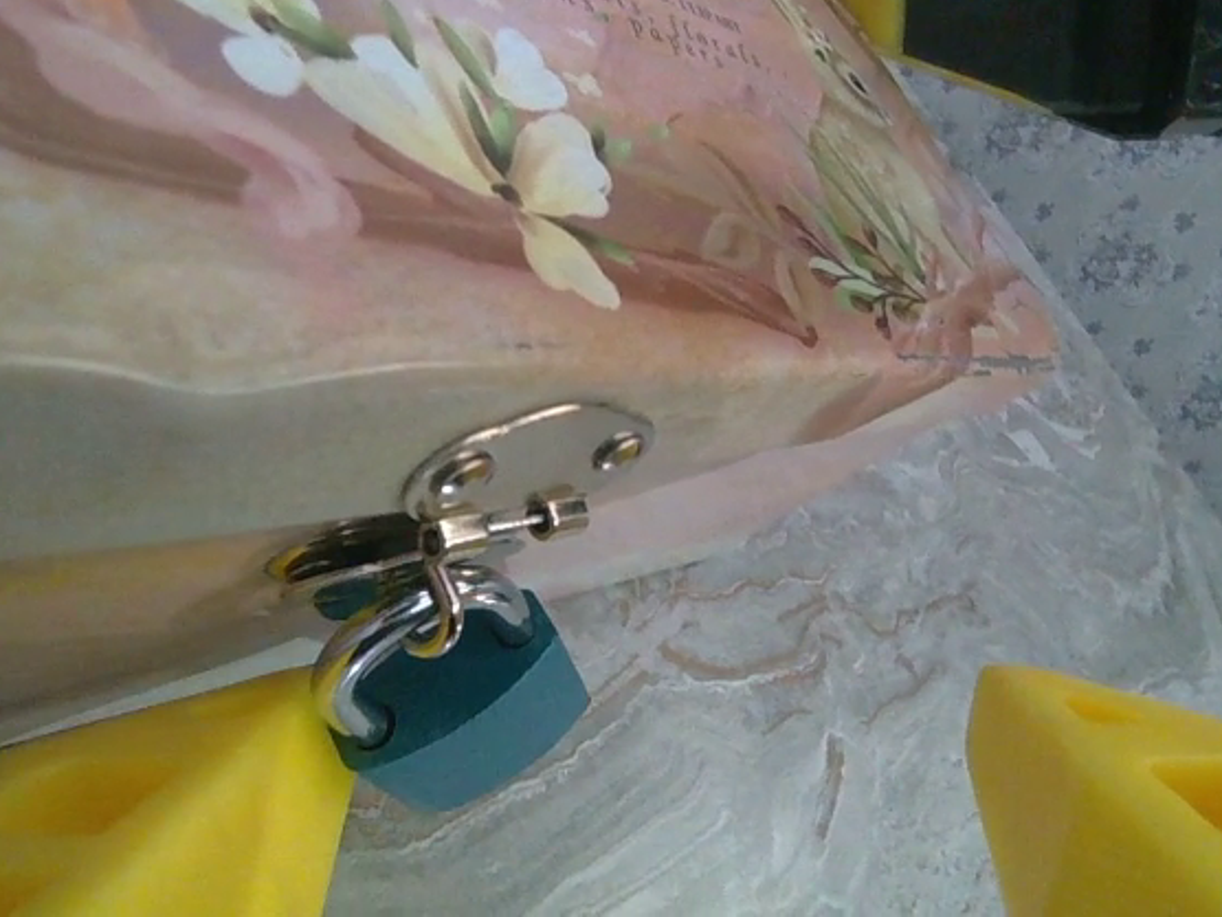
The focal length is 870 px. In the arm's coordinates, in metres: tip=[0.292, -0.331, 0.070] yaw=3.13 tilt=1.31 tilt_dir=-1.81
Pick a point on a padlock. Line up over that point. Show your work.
Padlock: pixel (447, 728)
Going straight down, the gripper lands at: (425, 833)
Gap right in the picture ≈ -0.022 m, ignoring height (the point only appears right of the landing spot because of the viewpoint)
Gap up in the picture ≈ -0.006 m, ignoring height (the point only appears above the landing spot because of the viewpoint)
Picture right, in the arm's axes = (cos(yaw), sin(yaw)) = (cos(3.13), sin(3.13)) = (-1.000, 0.012)
Picture up, in the arm's axes = (-sin(yaw), cos(yaw)) = (-0.012, -1.000)
Move = gap right × picture right + gap up × picture up = -0.022 × (-1.000, 0.012) + (-0.006) × (-0.012, -1.000) = (0.022, 0.006) m
Goal = tip + move = (0.292, -0.331) + (0.022, 0.006) = (0.314, -0.325) m
Length of the move = √(0.022² + 0.006²) = 0.023 m
Lined up already (within 0.02 m)? 0.023 ≥ 0.02, so no
